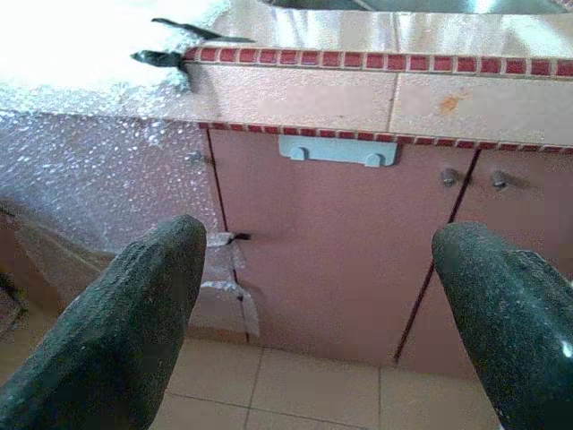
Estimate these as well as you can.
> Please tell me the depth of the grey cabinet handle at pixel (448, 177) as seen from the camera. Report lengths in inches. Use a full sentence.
Seen from the camera, the grey cabinet handle at pixel (448, 177) lies at a depth of 17.0 inches.
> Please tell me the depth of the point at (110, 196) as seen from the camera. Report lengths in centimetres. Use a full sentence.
The camera sees the point at (110, 196) at a depth of 50.2 centimetres.
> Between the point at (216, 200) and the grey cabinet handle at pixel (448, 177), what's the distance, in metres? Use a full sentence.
A string stretched from the point at (216, 200) to the grey cabinet handle at pixel (448, 177) would measure 0.314 metres.
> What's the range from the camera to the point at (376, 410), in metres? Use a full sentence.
The depth of the point at (376, 410) is 0.809 metres.
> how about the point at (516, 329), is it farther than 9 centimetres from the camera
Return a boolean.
false
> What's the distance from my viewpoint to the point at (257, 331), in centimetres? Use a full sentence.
The point at (257, 331) appears at a camera distance of 82.8 centimetres.
